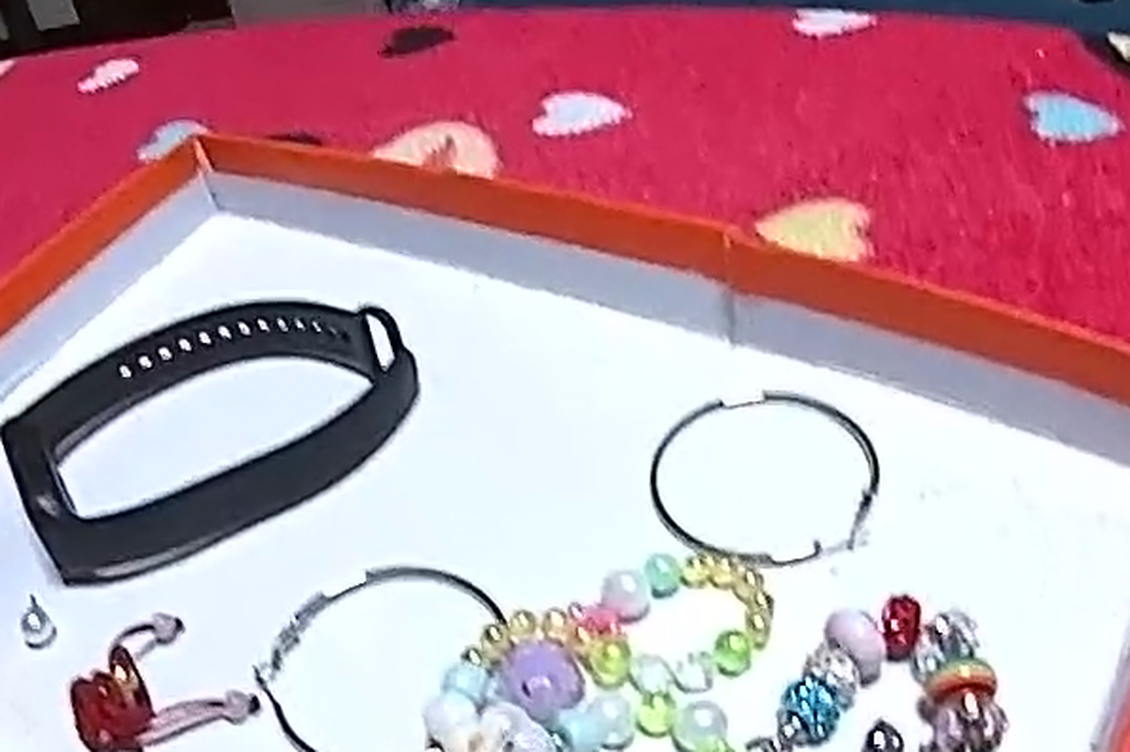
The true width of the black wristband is 10 cm.
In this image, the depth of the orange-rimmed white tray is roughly 23 cm.
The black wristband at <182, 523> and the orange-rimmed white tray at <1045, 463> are 19 cm apart.
